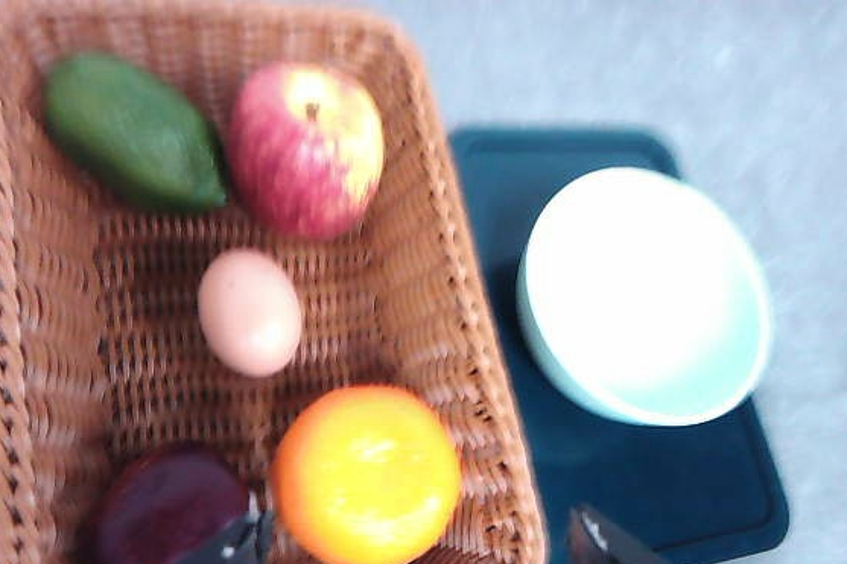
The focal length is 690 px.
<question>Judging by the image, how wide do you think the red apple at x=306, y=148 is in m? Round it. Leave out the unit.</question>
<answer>0.07</answer>
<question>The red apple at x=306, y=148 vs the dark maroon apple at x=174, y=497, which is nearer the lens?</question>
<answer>dark maroon apple</answer>
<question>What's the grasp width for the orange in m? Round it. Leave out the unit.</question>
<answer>0.07</answer>
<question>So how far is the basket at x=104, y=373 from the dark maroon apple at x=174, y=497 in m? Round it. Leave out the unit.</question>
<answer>0.09</answer>
